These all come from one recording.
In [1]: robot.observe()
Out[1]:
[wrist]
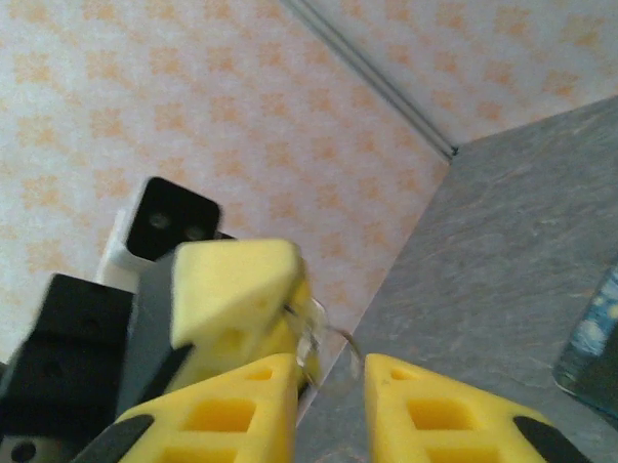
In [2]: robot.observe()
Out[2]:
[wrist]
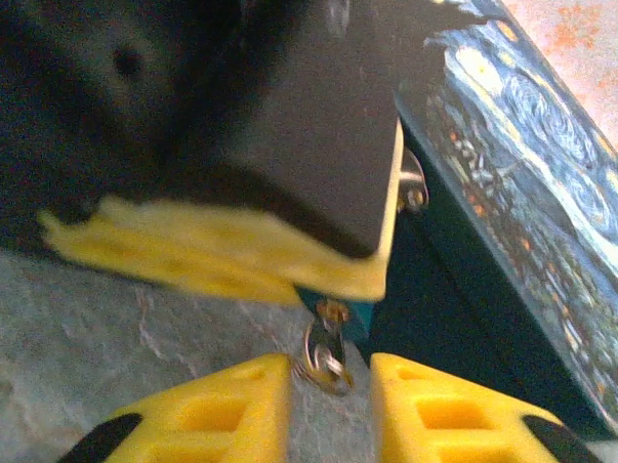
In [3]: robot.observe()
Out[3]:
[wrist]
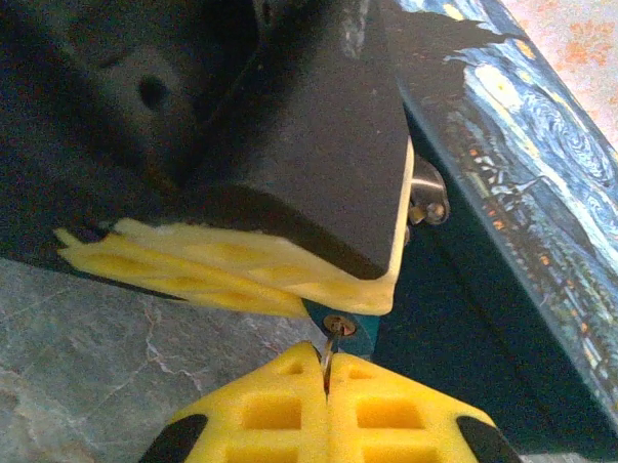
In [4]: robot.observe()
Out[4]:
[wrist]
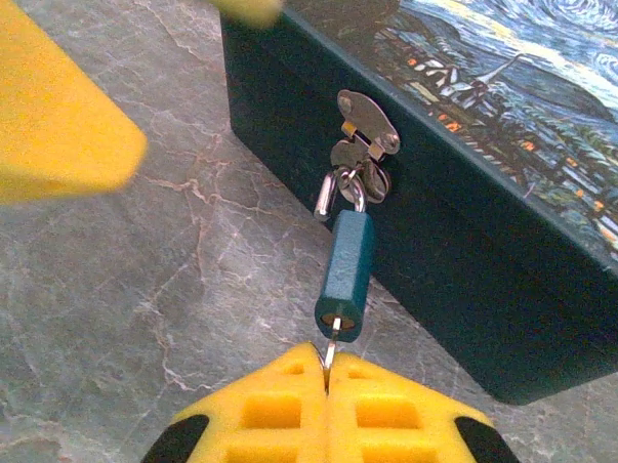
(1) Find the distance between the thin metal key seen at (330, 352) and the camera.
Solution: Roughly 8.8 cm from the viewpoint.
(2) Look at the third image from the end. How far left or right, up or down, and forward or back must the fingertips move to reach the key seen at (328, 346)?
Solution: The move is 0.1 cm left, 0.7 cm up and 0.1 cm forward.
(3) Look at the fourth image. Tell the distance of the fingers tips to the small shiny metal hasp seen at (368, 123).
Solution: It measures 6.1 cm.
